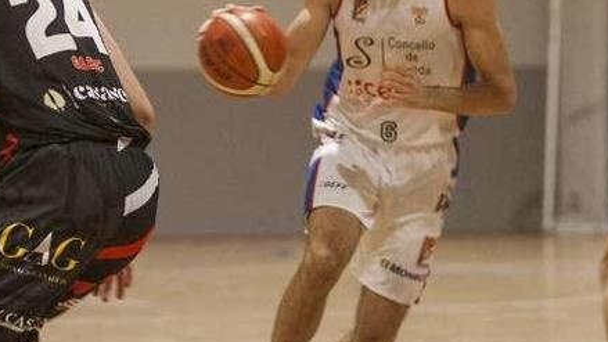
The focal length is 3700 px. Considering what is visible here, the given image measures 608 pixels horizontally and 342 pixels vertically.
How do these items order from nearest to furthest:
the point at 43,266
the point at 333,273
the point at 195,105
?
1. the point at 43,266
2. the point at 333,273
3. the point at 195,105

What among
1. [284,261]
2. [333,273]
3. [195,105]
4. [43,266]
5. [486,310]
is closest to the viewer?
[43,266]

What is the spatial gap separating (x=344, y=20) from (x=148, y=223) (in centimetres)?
312

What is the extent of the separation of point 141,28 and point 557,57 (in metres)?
4.76

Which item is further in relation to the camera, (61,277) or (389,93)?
(389,93)

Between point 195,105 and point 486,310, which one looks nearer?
point 486,310

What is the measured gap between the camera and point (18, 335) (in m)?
9.50

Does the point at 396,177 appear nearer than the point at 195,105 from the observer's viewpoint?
Yes

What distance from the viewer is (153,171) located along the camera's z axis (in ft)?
33.2

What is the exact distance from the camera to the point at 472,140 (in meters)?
43.4

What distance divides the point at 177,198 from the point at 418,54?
29.1m

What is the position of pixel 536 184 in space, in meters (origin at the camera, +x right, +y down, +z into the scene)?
(2.76, 0.16, 43.82)

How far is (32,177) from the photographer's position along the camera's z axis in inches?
372

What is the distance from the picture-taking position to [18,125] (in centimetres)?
953

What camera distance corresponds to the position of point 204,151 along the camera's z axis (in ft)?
138

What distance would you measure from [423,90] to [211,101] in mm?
29955

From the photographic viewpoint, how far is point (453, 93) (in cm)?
1258

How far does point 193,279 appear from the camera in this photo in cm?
2976

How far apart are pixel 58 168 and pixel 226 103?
33183 millimetres

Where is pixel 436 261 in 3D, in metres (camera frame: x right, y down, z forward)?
(1.20, 0.81, 33.34)

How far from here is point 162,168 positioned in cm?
4133

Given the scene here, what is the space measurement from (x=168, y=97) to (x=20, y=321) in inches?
1279

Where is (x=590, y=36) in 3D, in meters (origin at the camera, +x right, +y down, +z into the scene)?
(3.29, -1.54, 42.39)
